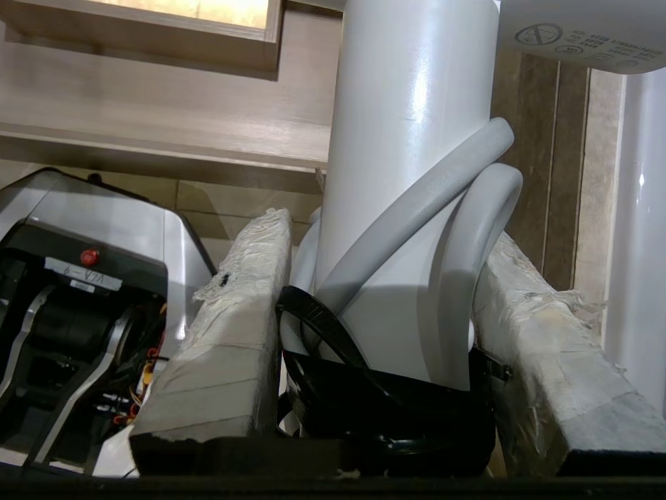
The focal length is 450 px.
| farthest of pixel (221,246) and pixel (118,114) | pixel (221,246) |
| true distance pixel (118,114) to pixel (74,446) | 58.0 cm |
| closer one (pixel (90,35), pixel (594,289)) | pixel (594,289) |
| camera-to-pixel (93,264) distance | 75.4 cm |
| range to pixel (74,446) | 77.8 cm |
